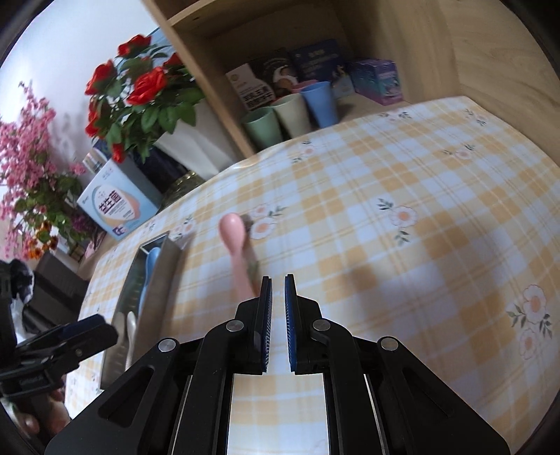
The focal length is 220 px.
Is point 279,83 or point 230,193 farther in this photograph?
point 279,83

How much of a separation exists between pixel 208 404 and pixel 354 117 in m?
0.56

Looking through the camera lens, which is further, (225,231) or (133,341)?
(225,231)

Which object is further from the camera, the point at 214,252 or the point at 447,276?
the point at 214,252

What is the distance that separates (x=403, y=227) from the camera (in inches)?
7.58

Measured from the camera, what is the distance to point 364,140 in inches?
12.65

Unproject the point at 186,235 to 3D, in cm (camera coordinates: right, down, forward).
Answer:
(-16.6, 0.5, 37.5)

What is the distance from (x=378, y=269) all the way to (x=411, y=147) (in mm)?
214

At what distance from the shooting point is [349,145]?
0.33 meters

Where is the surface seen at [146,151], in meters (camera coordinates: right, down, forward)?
(-0.259, -0.162, 0.355)

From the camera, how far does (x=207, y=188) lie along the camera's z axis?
440 mm

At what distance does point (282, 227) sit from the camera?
27.4cm

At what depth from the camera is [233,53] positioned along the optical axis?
0.49m

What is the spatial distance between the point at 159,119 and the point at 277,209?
0.823 ft

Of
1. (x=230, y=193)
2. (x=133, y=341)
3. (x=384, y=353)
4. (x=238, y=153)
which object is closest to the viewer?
(x=384, y=353)

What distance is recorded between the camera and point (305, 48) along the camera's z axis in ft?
1.49

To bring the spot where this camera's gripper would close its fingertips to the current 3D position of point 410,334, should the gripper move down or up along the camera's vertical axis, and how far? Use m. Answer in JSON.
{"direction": "down", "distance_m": 0.042}

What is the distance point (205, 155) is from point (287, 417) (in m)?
0.45

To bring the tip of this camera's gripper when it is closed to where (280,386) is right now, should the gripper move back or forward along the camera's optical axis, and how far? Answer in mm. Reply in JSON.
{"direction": "forward", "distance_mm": 20}

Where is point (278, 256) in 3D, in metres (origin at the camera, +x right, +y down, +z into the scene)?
(0.002, 0.027, 0.245)

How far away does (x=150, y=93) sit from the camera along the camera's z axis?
242 mm

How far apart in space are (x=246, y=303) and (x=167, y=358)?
46mm

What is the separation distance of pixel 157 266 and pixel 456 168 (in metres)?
0.44

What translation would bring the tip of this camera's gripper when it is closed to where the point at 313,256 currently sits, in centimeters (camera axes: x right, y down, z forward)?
(3.7, -1.2, 9.5)

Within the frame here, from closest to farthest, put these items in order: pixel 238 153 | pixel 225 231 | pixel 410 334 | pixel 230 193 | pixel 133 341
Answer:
pixel 410 334
pixel 133 341
pixel 225 231
pixel 230 193
pixel 238 153

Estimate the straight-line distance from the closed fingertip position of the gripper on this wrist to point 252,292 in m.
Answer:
0.10

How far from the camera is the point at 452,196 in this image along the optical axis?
183mm
